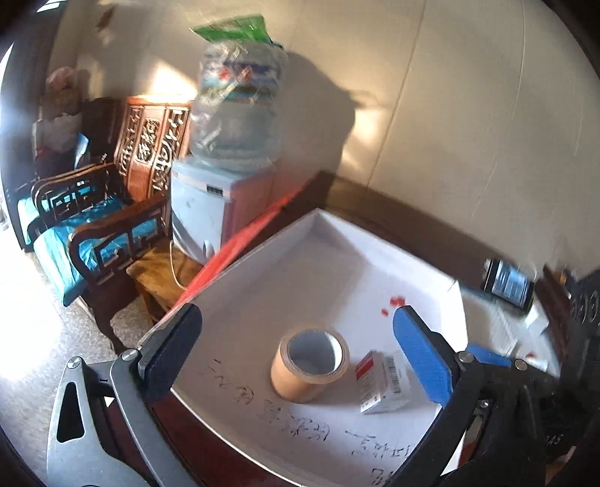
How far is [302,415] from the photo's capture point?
14.0 centimetres

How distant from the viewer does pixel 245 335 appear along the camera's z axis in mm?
189

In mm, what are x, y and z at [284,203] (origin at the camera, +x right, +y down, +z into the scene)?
(-25, -79, 435)

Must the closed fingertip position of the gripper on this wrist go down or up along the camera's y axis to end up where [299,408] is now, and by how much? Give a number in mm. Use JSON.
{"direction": "down", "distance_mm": 90}

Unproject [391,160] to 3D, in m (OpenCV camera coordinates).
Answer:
(0.298, -0.267, 0.654)

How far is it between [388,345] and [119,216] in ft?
2.465

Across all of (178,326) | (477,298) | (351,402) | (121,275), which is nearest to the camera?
(178,326)

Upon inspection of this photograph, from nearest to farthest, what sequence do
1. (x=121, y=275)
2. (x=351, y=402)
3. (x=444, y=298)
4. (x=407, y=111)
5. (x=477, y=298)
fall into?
1. (x=351, y=402)
2. (x=444, y=298)
3. (x=477, y=298)
4. (x=407, y=111)
5. (x=121, y=275)

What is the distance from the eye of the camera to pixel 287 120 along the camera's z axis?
696 mm

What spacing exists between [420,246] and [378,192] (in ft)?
0.921

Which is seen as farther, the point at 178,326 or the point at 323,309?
the point at 323,309

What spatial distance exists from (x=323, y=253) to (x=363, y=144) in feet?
1.654

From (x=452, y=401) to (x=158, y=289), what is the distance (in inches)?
29.96

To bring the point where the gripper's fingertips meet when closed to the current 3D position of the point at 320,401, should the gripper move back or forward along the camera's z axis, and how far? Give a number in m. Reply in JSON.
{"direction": "forward", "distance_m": 0.022}

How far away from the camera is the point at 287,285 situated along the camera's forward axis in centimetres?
25.4

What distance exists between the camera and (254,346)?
0.182m

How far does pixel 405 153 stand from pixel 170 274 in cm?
85.6

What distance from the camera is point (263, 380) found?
158 millimetres

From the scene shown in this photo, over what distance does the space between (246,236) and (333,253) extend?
0.434ft

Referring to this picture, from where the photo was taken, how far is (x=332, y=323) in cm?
22.4

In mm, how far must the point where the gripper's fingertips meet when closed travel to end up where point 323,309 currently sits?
115

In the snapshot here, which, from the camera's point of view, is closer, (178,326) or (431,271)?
(178,326)

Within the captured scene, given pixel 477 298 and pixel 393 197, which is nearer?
pixel 477 298

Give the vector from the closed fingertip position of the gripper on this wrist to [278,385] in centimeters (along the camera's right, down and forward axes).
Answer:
(-1.3, 6.7, 1.4)

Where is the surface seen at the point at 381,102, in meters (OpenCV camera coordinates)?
(0.257, -0.437, 0.576)

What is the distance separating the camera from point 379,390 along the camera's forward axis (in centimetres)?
13.9

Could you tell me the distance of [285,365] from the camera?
0.129 meters
